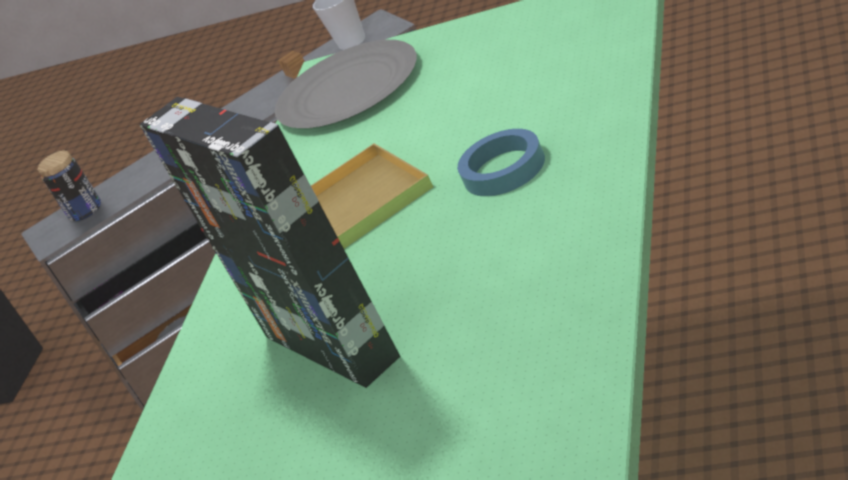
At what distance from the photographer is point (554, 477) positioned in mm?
1179

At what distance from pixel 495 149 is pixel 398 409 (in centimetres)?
43.3

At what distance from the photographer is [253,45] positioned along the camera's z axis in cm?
457.3

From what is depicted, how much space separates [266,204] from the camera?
125.7 cm

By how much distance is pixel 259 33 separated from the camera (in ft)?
15.220

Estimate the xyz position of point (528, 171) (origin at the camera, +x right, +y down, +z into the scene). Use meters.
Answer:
(0.122, -0.080, 1.574)

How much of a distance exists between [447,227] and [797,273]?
1235mm

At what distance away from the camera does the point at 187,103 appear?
1366 millimetres

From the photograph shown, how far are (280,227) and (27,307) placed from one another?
8.569 feet

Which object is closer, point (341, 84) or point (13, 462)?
point (341, 84)

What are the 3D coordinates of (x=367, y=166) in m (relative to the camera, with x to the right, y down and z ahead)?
(-0.074, -0.096, 1.752)

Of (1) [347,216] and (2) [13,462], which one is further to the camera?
(2) [13,462]

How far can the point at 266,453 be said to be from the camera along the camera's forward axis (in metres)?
1.362

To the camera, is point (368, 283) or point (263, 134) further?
point (368, 283)

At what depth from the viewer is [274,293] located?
140.3 cm

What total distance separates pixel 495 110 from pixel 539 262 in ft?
1.184

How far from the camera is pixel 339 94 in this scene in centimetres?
195.4
